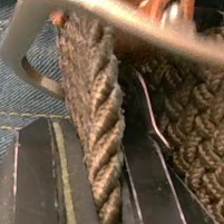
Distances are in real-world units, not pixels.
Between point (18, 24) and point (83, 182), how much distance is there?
0.116ft

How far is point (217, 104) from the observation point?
0.266 ft

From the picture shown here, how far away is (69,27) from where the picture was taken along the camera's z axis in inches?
3.17

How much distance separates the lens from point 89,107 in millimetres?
70

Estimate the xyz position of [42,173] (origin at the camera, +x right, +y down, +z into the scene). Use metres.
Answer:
(-0.010, 0.009, 0.064)

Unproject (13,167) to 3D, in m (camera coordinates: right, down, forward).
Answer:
(-0.015, 0.008, 0.064)

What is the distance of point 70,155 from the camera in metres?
0.070

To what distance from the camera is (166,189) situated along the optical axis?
0.215ft

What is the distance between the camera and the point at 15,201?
0.059 meters

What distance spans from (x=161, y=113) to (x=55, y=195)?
30 mm

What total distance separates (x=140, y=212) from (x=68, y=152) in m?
0.016

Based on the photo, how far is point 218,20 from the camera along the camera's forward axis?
4.16 inches

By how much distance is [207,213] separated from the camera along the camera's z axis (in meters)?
0.064

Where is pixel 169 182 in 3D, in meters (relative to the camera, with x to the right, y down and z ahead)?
(0.008, 0.010, 0.067)

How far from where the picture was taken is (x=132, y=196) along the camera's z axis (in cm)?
6.3
